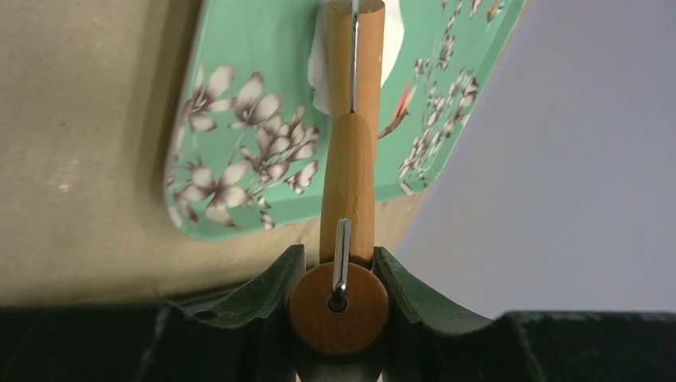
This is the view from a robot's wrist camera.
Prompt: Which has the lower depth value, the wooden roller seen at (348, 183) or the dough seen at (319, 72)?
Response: the wooden roller

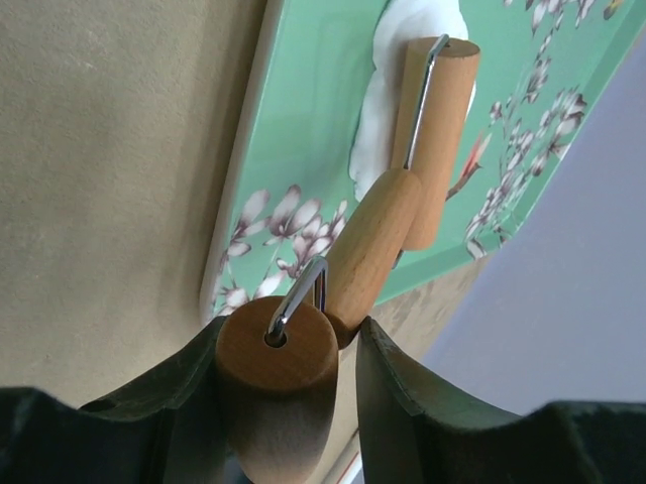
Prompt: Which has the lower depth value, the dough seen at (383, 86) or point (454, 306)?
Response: the dough seen at (383, 86)

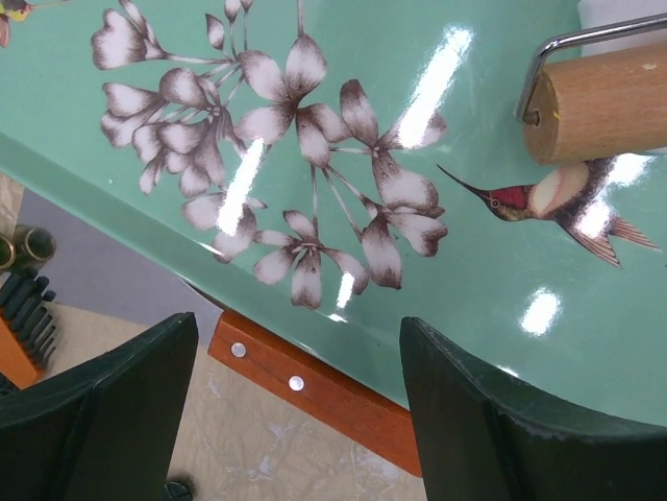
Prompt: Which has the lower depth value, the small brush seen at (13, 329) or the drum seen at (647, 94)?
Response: the drum

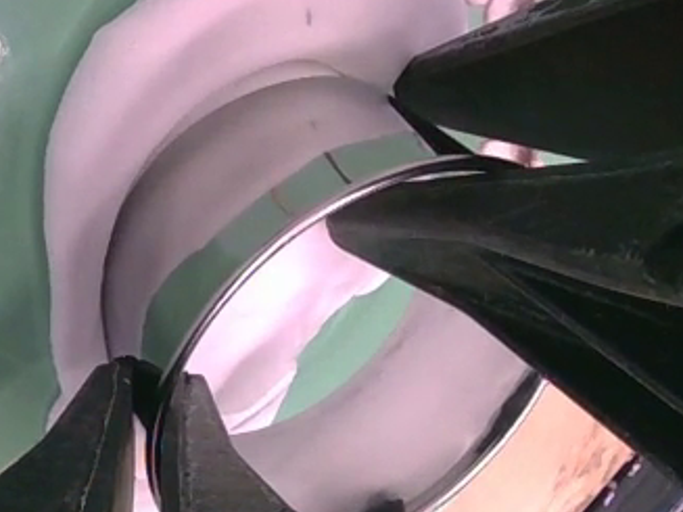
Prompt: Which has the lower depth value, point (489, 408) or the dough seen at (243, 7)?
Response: the dough seen at (243, 7)

